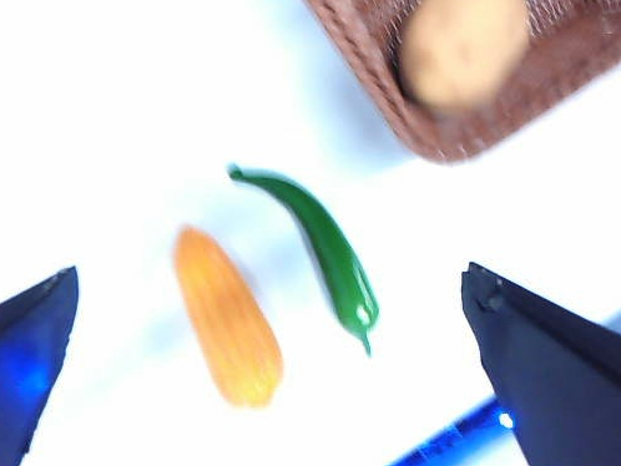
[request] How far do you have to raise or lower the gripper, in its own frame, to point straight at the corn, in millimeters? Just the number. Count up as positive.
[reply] -162
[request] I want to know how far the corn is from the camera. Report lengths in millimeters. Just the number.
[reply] 364
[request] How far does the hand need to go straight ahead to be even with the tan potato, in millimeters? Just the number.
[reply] 277
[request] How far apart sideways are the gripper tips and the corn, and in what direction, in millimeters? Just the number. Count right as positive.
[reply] -21
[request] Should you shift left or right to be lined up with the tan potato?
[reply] right
